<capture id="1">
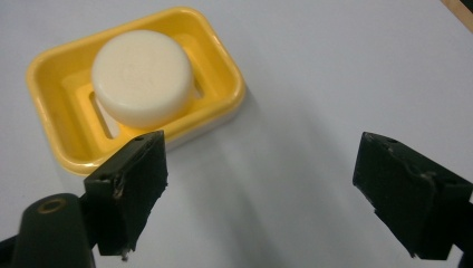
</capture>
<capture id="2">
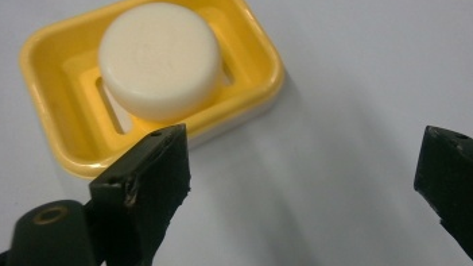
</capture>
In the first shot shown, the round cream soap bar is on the left.
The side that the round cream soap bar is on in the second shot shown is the left.
